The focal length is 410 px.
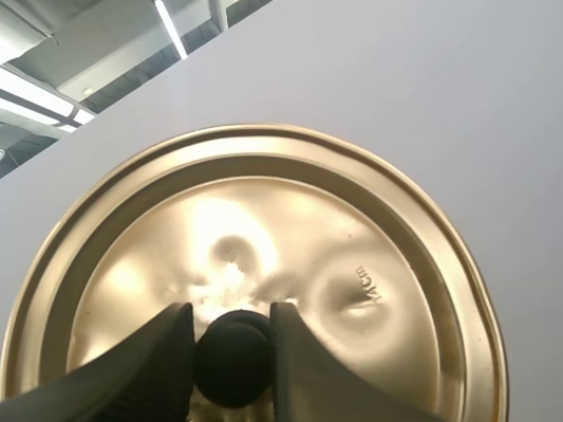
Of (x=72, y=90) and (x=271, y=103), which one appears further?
(x=72, y=90)

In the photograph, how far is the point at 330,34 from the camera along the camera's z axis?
0.372m

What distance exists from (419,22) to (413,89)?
0.066 metres

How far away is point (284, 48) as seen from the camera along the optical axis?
370mm

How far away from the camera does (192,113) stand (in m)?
0.355

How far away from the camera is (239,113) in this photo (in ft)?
1.161

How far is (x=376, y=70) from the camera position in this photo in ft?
1.189

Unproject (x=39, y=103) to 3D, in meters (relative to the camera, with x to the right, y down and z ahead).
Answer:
(-0.820, -0.365, 1.373)

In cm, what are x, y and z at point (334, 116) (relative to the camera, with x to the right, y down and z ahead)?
(4.5, -8.1, 35.5)

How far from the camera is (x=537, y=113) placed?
352mm

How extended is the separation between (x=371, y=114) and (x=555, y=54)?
0.173 m

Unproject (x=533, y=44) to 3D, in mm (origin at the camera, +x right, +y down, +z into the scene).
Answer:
(223, -147, 364)

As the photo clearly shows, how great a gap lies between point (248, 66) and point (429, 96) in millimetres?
161

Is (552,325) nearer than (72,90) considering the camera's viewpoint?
Yes

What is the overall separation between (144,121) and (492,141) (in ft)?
0.978

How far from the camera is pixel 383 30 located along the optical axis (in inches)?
14.62

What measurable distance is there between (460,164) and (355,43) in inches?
5.54

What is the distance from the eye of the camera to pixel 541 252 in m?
0.323

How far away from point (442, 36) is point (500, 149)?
0.374 feet

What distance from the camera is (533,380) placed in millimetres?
299
